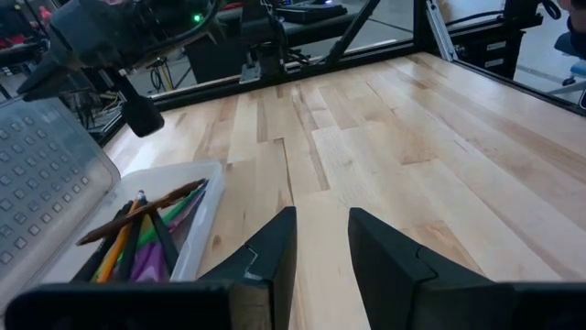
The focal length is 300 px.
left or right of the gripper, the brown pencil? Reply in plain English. It's left for the brown pencil.
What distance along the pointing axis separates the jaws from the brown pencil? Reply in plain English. About 15.8 cm.
